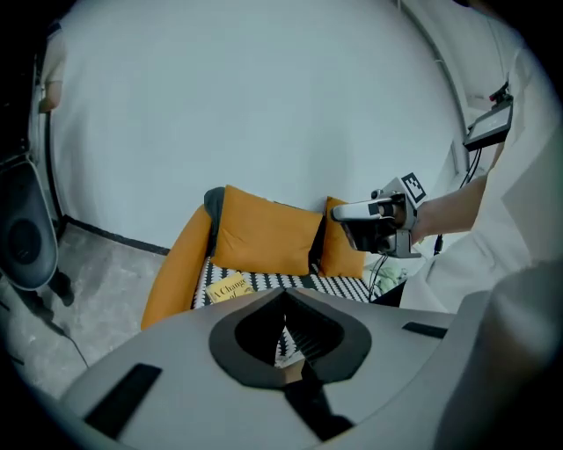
From where the picture was taken, the book @ (x=230, y=287) is about 18.5 inches away.
Looking through the camera, the spot at (x=171, y=256) is about 13.9 inches away.
From the camera's viewpoint, the closer of the spot at (x=388, y=129) and the spot at (x=191, y=143) is the spot at (x=191, y=143).
The spot at (x=181, y=205) lies at roughly 27.0 inches from the camera.
